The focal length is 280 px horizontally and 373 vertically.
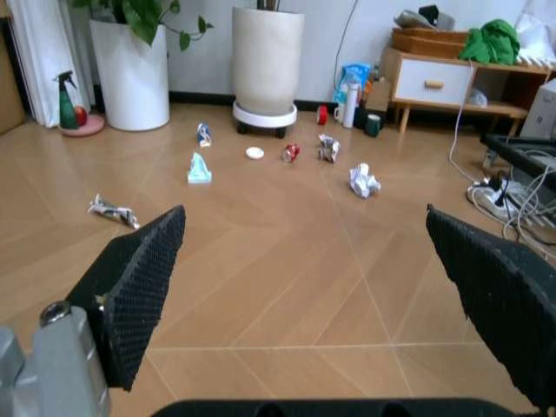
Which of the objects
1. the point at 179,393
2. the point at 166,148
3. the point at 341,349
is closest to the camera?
the point at 179,393

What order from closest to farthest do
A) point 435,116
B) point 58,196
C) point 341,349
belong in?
point 341,349, point 58,196, point 435,116

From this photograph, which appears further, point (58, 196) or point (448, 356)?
point (58, 196)

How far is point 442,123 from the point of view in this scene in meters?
2.167

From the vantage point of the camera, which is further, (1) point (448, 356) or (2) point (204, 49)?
(2) point (204, 49)

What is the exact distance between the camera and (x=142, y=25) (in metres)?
1.316

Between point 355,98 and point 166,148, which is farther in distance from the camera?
point 355,98

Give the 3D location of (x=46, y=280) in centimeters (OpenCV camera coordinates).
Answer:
(-63.1, 14.8, 75.5)

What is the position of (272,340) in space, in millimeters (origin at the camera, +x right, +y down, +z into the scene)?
(-6, 243, 683)

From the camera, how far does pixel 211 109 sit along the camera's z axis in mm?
1946

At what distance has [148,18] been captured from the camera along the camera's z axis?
1305 millimetres

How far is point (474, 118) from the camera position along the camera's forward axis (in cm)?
216.6

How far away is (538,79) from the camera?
1869mm

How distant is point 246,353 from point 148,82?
4.292 ft

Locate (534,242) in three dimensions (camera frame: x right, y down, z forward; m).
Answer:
(1.005, 0.098, 1.054)

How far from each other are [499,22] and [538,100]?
460 millimetres

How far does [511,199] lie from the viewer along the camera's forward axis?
4.168 feet

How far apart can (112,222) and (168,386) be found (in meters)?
0.566

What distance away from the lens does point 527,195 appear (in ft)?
4.305

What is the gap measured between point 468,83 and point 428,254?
1.312m

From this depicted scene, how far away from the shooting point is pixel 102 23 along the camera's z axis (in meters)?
1.343

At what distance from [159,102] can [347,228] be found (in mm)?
1205

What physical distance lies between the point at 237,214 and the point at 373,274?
1.689 ft
